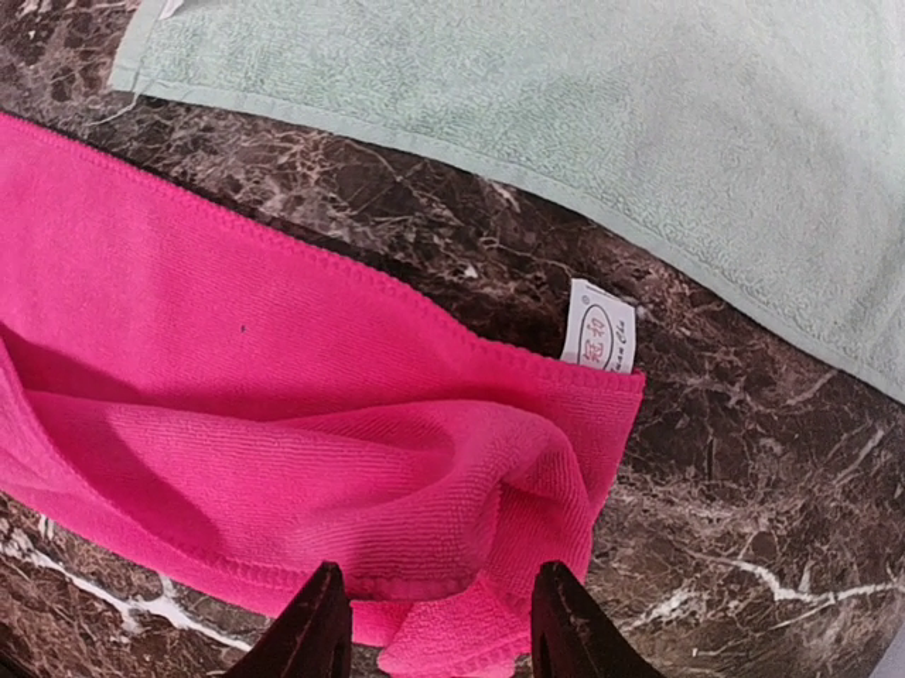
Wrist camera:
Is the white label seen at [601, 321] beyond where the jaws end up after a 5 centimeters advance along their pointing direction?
Yes
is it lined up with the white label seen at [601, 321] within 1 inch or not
No
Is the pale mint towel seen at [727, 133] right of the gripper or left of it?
Right
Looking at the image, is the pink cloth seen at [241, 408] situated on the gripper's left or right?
Left
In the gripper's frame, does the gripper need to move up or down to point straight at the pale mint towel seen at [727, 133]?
Up
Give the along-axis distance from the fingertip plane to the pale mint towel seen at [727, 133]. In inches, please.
4.2 inches
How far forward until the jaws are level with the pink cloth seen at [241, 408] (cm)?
6.3 centimeters
